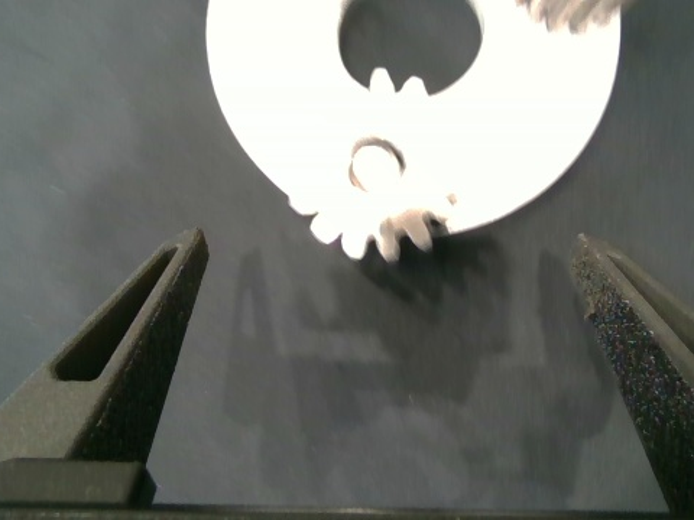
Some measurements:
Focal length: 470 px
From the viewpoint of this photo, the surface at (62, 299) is 7 in away.
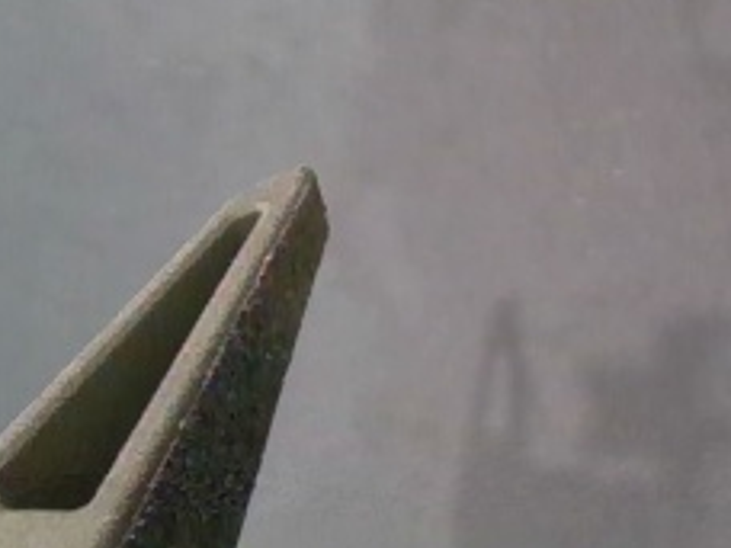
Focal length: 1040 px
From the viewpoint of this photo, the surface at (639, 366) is 10 in away.
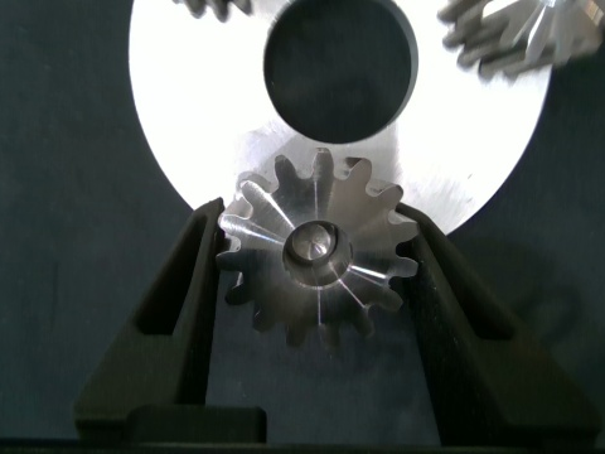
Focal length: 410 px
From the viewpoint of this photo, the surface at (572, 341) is 7 in away.
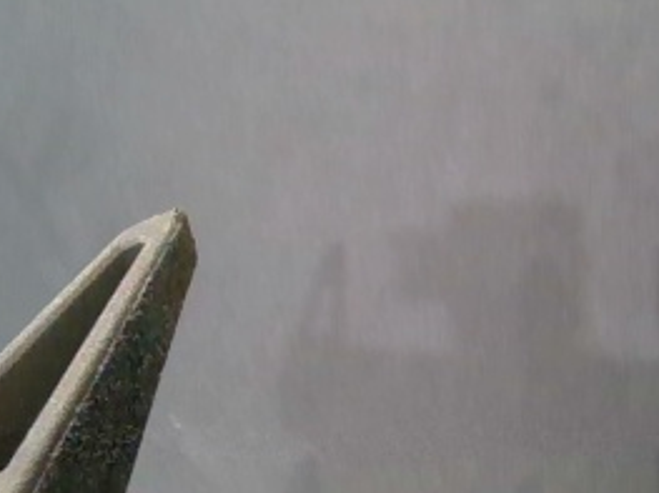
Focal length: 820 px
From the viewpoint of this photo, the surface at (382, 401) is 10 in away.
